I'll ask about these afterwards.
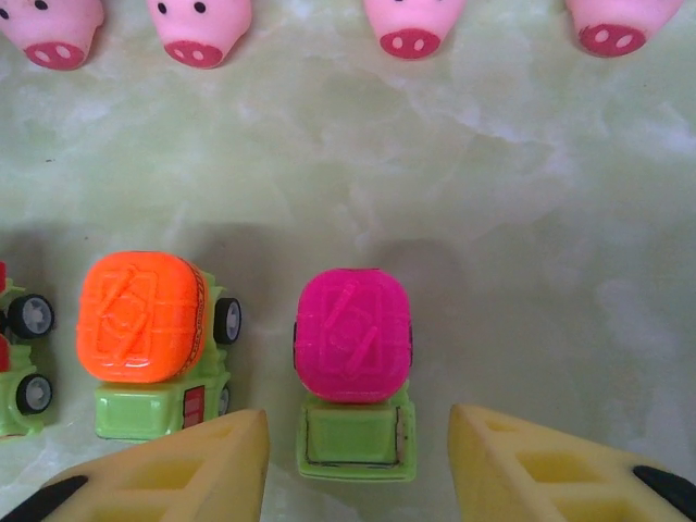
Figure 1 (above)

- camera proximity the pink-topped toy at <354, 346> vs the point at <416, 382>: the pink-topped toy at <354, 346>
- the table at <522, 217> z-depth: 125 millimetres
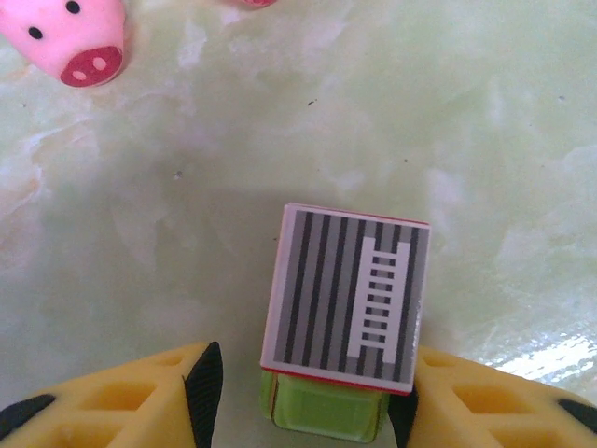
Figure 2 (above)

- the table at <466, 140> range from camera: 99 millimetres
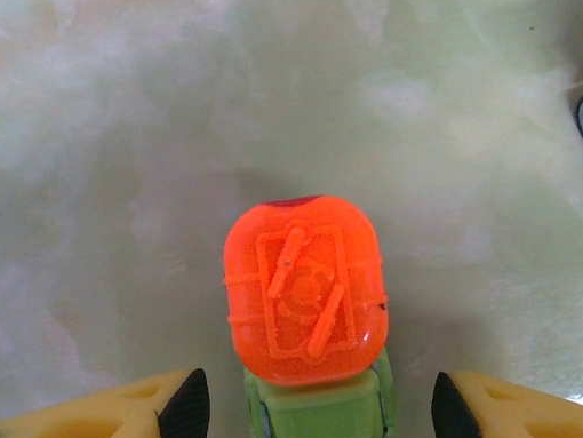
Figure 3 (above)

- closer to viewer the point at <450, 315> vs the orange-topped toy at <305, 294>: the orange-topped toy at <305, 294>
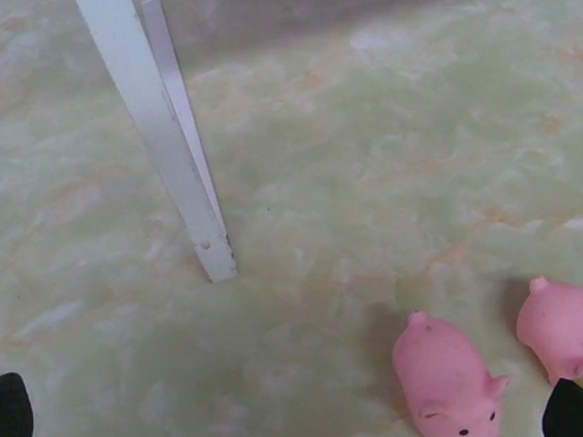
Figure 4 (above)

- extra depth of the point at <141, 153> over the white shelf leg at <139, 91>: 136 millimetres
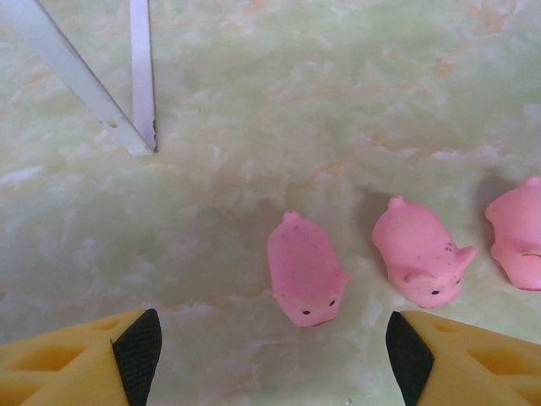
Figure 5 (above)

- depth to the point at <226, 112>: 189 millimetres
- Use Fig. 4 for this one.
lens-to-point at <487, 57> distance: 292 millimetres
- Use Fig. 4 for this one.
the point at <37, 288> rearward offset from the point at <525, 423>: 41 millimetres
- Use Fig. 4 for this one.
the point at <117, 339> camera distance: 225 millimetres
